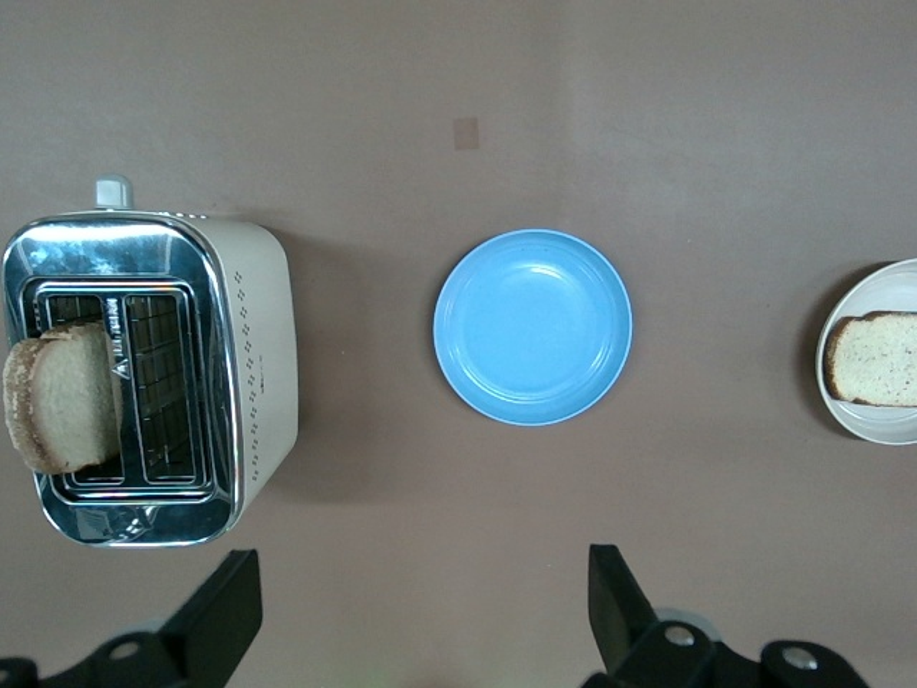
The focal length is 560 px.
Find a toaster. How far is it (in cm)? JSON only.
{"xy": [186, 290], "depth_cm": 38.1}
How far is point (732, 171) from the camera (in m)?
0.551
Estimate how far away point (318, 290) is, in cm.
56.3
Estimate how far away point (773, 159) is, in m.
0.550
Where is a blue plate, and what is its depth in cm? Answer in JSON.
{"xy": [533, 321], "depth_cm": 56.8}
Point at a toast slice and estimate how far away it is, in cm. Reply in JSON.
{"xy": [62, 409], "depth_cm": 37.1}
